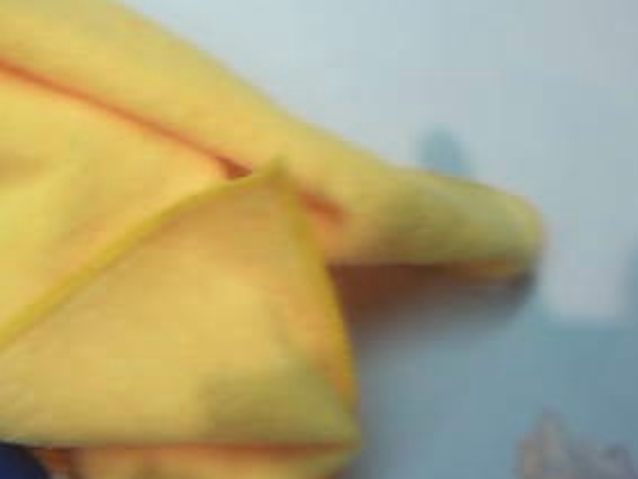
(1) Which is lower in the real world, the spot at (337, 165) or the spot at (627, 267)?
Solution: The spot at (627, 267)
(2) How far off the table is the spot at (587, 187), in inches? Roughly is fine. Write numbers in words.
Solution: Zero inches
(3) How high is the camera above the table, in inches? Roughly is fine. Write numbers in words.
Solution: Eleven inches
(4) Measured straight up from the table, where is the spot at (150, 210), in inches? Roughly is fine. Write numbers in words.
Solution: Two inches
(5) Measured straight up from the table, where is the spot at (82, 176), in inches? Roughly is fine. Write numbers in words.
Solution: Two inches
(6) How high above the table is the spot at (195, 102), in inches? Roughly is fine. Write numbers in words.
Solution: Two inches
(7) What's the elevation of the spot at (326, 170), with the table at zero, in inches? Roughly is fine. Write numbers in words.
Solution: Two inches
